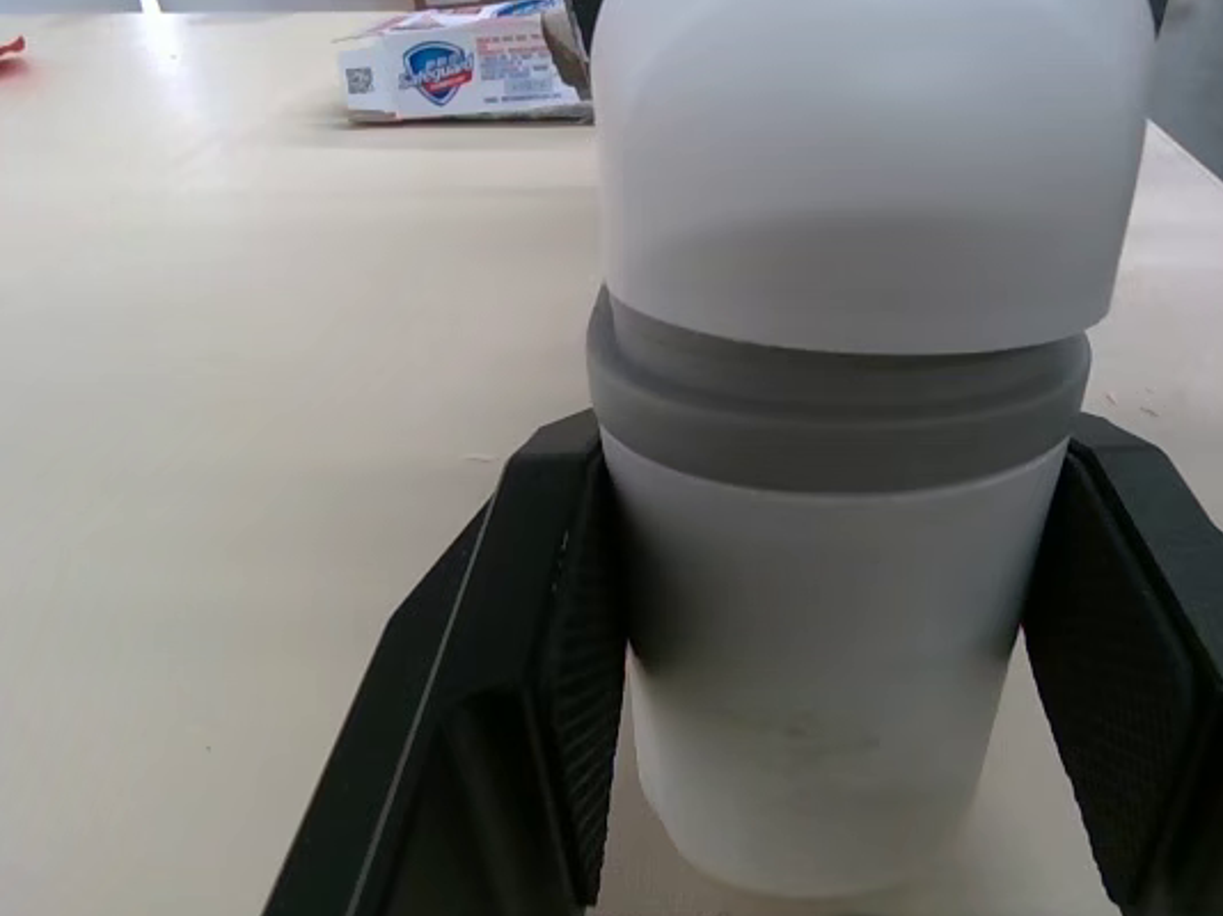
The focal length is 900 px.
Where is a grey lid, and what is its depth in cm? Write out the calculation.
Location: (715, 408)
Edge pixels: (591, 381), (1070, 425)
Apparent size = √((1070 - 591)² + (425 - 381)²) = 481 px
Actual size ≈ 3.8 cm
Depth = focal length · actual size / apparent size = 900 · 3.8 / 481 = 7.1 cm
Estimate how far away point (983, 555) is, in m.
0.07
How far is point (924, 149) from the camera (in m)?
0.06
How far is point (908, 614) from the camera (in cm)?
7.3
